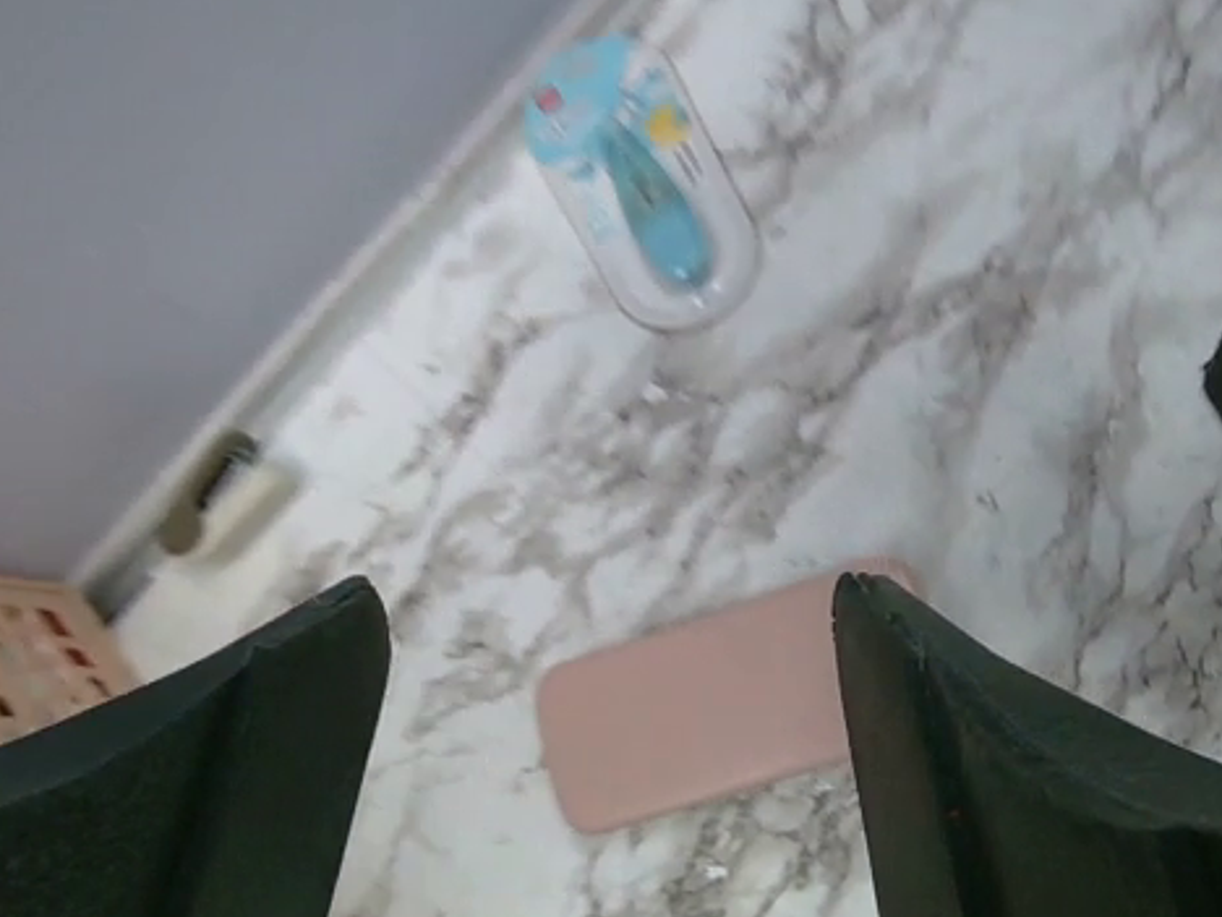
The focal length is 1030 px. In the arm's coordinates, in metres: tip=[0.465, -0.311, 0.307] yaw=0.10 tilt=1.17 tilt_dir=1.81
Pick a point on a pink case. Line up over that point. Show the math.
Pink case: pixel (706, 709)
Where the gripper would land: (850, 698)
Error right in the picture: about -0.052 m
Error up in the picture: about -0.005 m
Picture right, in the arm's axes = (cos(yaw), sin(yaw)) = (cos(0.10), sin(0.10)) = (0.995, 0.100)
Picture up, in the arm's axes = (-sin(yaw), cos(yaw)) = (-0.100, 0.995)
Move = error right * picture right + error up * picture up = -0.052 * (0.995, 0.100) + (-0.005) * (-0.100, 0.995) = (-0.051, -0.010) m
Target = tip + move = (0.465, -0.311) + (-0.051, -0.010) = (0.414, -0.321) m
Distance to move = sqrt((-0.051)^2 + (-0.010)^2) = 0.052 m
Lined up before the move (within 0.02 m)? 0.052 >= 0.02, so no
